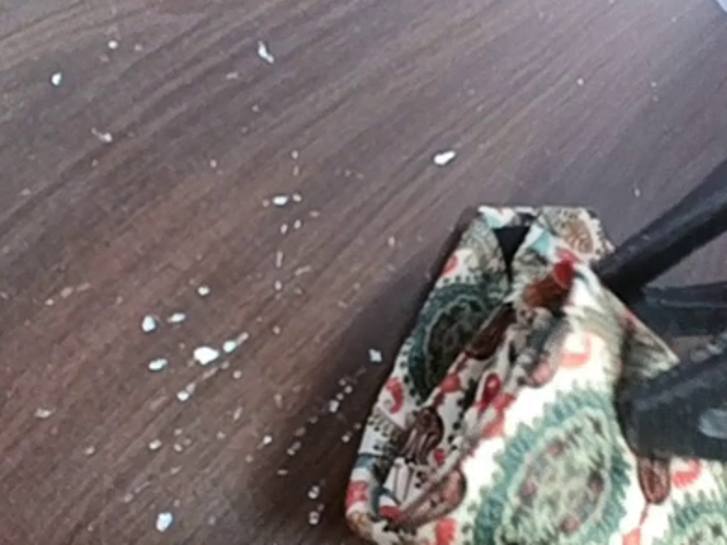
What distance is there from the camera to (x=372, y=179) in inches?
7.41

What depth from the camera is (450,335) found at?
0.531 feet

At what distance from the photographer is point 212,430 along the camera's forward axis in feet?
0.454

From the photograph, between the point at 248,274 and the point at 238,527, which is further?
the point at 248,274

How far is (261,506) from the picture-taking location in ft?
0.442

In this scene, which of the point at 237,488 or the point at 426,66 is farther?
the point at 426,66

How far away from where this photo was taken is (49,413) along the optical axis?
125 millimetres

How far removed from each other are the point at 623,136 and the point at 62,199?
224mm

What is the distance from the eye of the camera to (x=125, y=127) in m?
0.163

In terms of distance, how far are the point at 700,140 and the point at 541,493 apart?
25.6cm

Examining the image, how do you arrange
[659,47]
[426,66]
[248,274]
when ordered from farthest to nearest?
[659,47], [426,66], [248,274]

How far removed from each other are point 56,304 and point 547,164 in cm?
17.3

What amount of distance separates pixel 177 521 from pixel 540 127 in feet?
0.620

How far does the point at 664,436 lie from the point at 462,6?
202 mm

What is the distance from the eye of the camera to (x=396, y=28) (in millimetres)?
224

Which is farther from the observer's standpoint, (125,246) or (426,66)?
(426,66)

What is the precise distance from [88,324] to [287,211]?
0.204 feet

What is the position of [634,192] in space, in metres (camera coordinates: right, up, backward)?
(0.112, 0.034, -0.241)

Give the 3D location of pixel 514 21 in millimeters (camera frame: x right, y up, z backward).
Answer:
(65, 114, -260)

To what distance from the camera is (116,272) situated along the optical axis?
145mm

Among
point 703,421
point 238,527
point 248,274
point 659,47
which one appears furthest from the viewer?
point 659,47

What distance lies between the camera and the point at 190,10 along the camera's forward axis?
190mm

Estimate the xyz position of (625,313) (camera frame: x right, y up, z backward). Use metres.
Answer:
(0.056, -0.009, -0.126)
